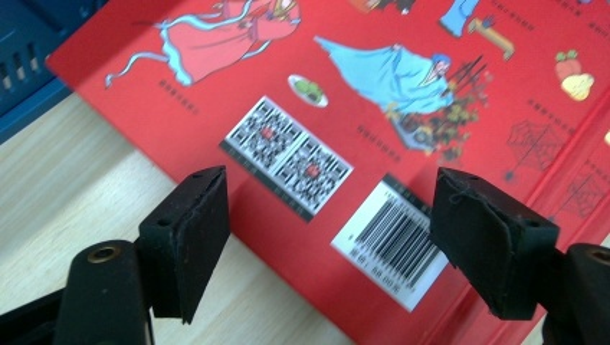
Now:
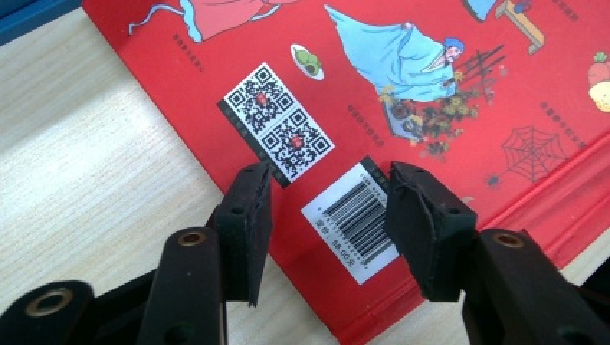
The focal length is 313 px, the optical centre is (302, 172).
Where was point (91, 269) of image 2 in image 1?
out of view
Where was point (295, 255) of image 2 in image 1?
moved
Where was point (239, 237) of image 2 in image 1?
on the gripper
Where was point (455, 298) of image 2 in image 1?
on the gripper
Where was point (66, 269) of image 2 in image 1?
out of view
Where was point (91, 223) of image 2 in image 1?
out of view
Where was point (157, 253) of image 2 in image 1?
out of view
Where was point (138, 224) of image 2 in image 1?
out of view
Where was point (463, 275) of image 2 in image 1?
on the gripper
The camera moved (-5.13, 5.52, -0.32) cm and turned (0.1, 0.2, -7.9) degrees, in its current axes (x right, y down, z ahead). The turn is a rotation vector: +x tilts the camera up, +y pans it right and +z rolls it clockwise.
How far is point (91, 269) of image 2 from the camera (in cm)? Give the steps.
In image 1: out of view, so can't triangulate
Depth by eye ≈ 11.9 cm
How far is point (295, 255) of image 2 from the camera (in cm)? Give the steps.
In image 1: it moved, so can't triangulate
Depth by eye ≈ 9.8 cm
